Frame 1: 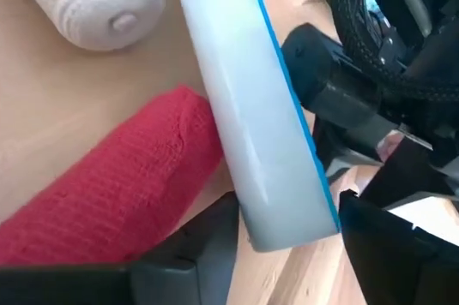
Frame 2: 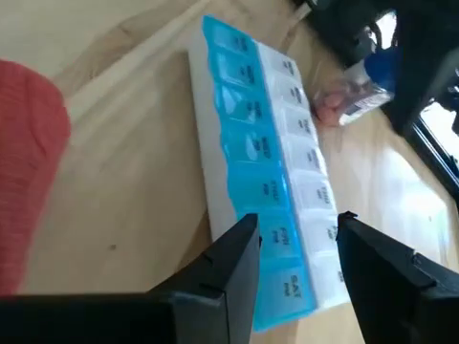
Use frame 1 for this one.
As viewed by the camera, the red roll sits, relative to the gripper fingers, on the left.
